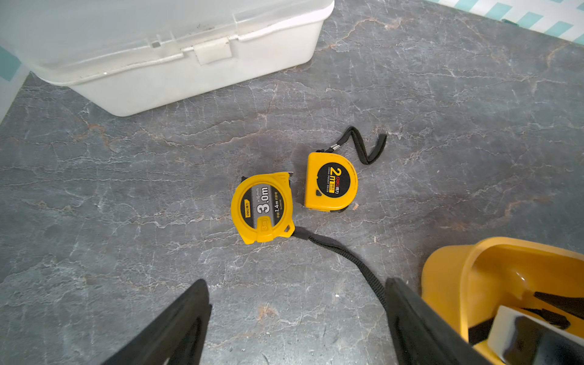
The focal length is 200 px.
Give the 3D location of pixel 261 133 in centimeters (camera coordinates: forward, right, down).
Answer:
(24.0, -4.0, -4.9)

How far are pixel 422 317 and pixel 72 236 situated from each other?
0.28 m

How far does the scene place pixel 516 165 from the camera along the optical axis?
0.27 m

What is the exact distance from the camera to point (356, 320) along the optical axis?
0.20 metres

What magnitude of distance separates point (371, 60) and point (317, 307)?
0.972 ft

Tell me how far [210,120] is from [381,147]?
20.4 cm

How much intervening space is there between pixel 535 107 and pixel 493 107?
0.234 feet

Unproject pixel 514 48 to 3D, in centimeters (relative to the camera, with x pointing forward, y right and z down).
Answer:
(32.4, 35.0, -19.2)

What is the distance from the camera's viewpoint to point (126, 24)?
0.481 feet

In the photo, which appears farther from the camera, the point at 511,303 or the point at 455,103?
the point at 455,103

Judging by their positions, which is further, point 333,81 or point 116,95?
point 333,81

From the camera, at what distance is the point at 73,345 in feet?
0.57

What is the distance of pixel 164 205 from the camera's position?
209mm

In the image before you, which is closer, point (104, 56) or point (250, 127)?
point (104, 56)

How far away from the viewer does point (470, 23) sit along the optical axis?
325 millimetres

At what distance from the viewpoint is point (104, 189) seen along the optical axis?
20.6cm

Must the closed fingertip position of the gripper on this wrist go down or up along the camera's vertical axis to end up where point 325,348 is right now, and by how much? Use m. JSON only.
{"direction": "down", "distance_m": 0.104}

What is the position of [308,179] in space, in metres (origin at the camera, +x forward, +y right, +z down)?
(0.211, 0.014, 0.002)

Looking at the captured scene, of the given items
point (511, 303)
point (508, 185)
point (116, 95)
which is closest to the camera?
point (116, 95)

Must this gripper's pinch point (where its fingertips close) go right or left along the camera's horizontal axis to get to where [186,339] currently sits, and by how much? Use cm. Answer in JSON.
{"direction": "left", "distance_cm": 4.4}

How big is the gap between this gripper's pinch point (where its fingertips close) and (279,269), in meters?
0.12

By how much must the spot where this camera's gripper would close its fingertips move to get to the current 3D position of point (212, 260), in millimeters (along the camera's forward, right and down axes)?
(107, -82, 27)

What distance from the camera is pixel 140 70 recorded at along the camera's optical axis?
0.18 m

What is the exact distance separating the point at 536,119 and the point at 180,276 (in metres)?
0.50

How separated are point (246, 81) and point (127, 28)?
12.2 centimetres

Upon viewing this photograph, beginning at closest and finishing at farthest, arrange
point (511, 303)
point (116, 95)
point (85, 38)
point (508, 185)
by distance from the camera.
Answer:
point (85, 38) < point (116, 95) < point (511, 303) < point (508, 185)

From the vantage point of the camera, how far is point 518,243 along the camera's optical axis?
0.17 meters
